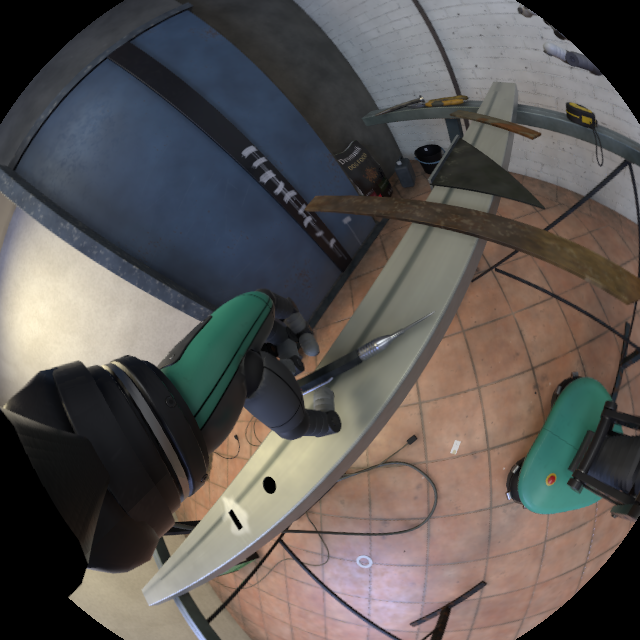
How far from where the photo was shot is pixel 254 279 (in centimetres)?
123.3

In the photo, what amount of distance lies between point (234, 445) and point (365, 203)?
1892 mm

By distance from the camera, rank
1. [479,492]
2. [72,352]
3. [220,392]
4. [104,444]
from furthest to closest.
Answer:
[72,352] → [479,492] → [220,392] → [104,444]

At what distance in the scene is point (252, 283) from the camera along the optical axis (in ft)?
4.052

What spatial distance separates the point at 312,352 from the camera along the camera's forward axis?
0.185m

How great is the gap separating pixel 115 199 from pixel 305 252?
1.122 m

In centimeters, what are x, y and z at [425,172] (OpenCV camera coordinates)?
(97.6, -136.4, 162.1)

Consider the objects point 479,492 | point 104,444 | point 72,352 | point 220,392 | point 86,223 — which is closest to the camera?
point 104,444

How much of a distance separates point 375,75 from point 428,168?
3.236ft

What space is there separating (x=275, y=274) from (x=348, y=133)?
1.339 m

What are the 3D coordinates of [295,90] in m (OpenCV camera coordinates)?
(-0.170, -1.589, 0.979)

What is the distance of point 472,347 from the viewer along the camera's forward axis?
948 mm

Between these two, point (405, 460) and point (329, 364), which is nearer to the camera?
point (329, 364)

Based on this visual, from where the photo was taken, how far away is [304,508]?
0.167 metres

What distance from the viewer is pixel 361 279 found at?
5.045ft

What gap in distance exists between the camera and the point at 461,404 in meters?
0.872

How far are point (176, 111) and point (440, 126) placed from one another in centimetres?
191.9

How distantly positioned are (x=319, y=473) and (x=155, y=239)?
43.82 inches

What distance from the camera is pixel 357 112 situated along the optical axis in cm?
132.1

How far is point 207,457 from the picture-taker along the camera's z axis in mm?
62

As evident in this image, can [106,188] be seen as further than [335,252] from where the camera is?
No

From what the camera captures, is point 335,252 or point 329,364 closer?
point 329,364

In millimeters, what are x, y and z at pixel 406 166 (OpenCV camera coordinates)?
(712, -1264, 1468)
